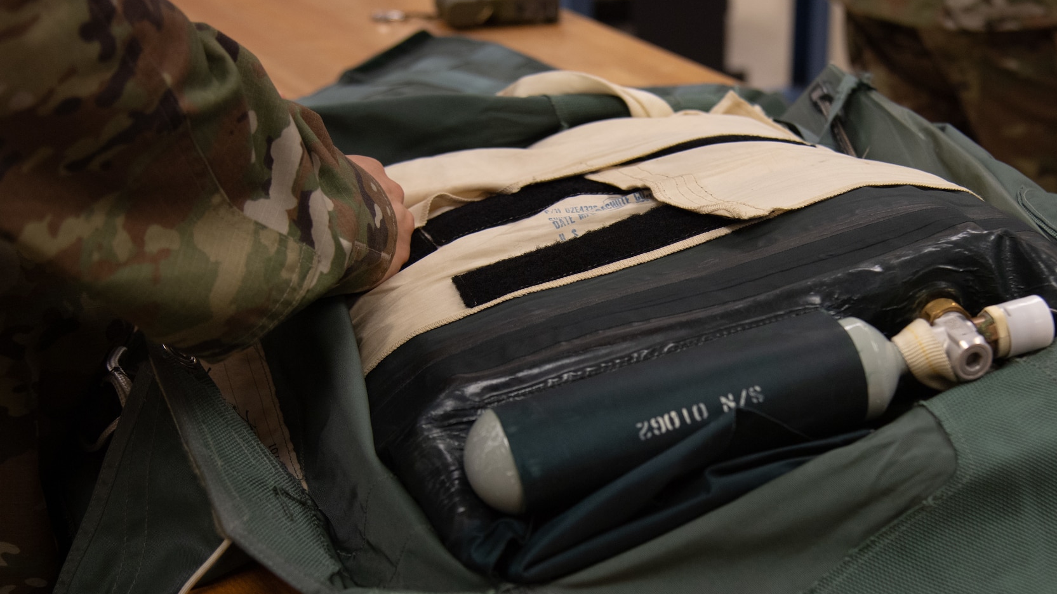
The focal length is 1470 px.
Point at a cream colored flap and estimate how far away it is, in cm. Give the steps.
Location: (600, 159)
Edges: (357, 301), (956, 184)
Apparent span = sqrt((956 - 357)**2 + (301 - 184)**2) = 610 px
True span ~ 38.1 cm
Distance from the camera = focal length * true span / apparent span = 1470 * 38.1 / 610 = 91.8 cm
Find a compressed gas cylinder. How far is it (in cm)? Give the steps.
Location: (677, 407)
Edges: (463, 464), (894, 346)
Apparent span = sqrt((894 - 463)**2 + (464 - 346)**2) = 447 px
True span ~ 22.8 cm
Distance from the camera = focal length * true span / apparent span = 1470 * 22.8 / 447 = 75.0 cm
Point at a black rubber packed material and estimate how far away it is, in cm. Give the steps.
Location: (687, 313)
Edges: (377, 429), (1027, 226)
Apparent span = sqrt((1027 - 377)**2 + (429 - 226)**2) = 681 px
True span ~ 38.1 cm
Distance from the camera = focal length * true span / apparent span = 1470 * 38.1 / 681 = 82.2 cm
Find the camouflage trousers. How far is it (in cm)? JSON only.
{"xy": [1035, 102], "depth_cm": 151.9}
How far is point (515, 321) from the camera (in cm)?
82.0
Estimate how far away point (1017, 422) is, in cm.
74.9
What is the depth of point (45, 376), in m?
0.856
